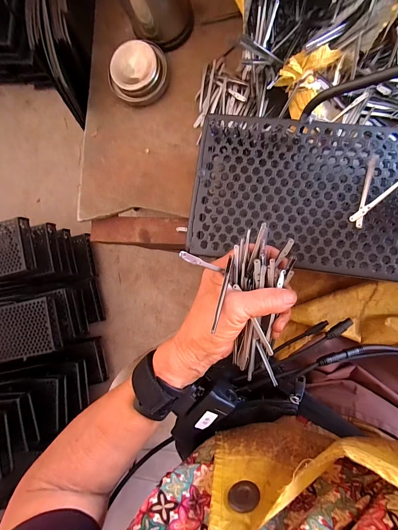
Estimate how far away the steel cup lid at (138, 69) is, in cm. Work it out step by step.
Opposite edges: (138, 39), (138, 107)
Real size ≈ 8.9 cm
Size in pixels = 107 - 39 = 68 px
Focal length ≈ 260 px
Distance from the camera = focal length × real size / size in pixels = 260 × 8.9 / 68 = 34.0 cm
